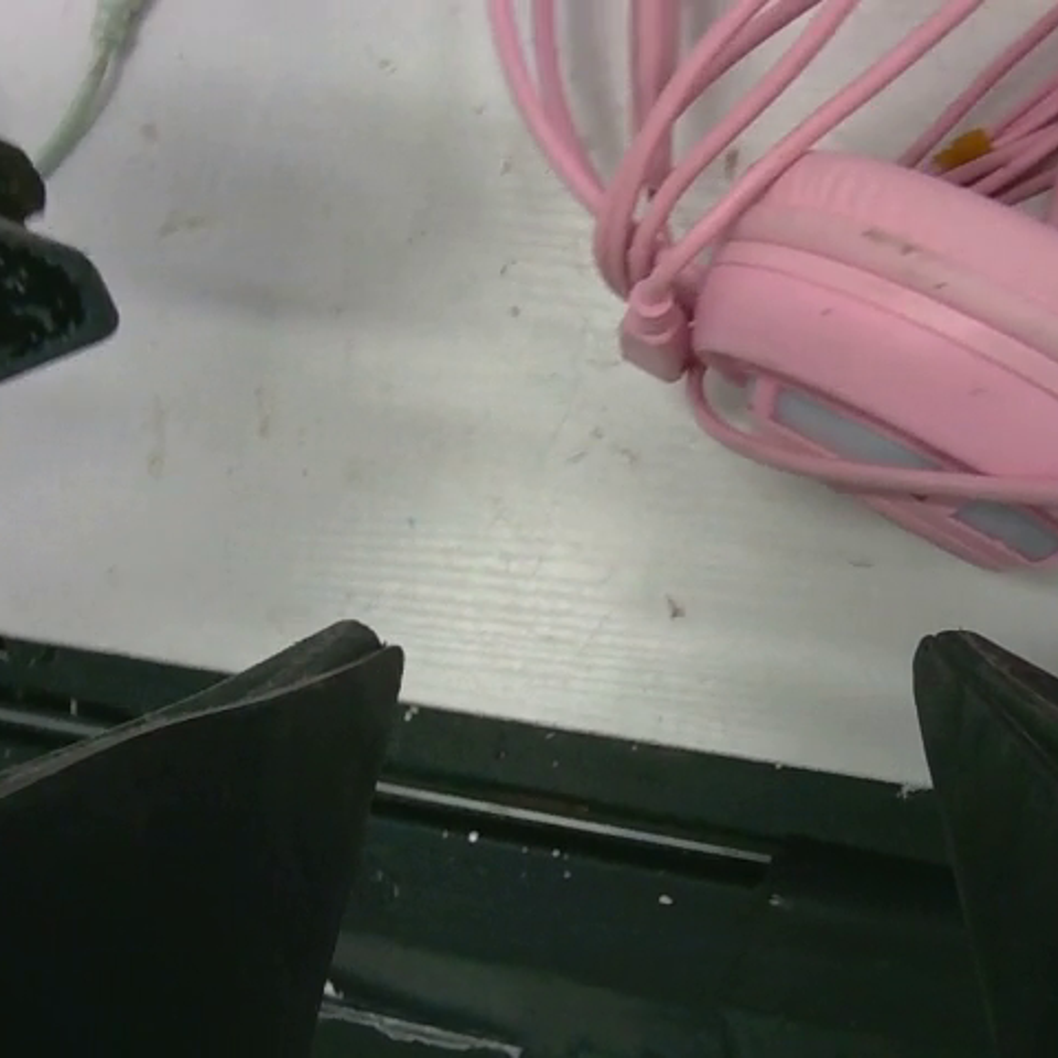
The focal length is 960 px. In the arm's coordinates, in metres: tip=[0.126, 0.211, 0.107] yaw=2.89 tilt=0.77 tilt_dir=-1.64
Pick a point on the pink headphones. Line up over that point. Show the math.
Pink headphones: at (990, 362)
Where the gripper would land: (726, 548)
Offset right in the image: about 0.051 m
Offset up in the image: about 0.043 m
Image right, in the arm's axes = (cos(yaw), sin(yaw)) = (cos(2.89), sin(2.89)) = (-0.969, 0.249)
Image up, in the arm's axes = (-sin(yaw), cos(yaw)) = (-0.249, -0.969)
Move = offset right * image right + offset up * image up = 0.051 * (-0.969, 0.249) + 0.043 * (-0.249, -0.969) = (-0.060, -0.029) m
Goal = tip + move = (0.126, 0.211) + (-0.060, -0.029) = (0.066, 0.182) m
Length of the move = sqrt((-0.060)^2 + (-0.029)^2) = 0.067 m
Lined up before moving (within 0.02 m)? 0.067 >= 0.02, so no
